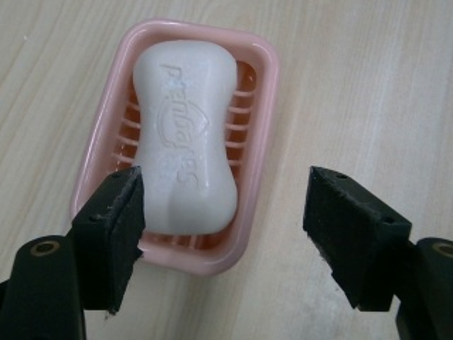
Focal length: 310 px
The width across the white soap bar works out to 37 mm.
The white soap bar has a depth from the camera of 137 mm.
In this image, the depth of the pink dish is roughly 137 mm.
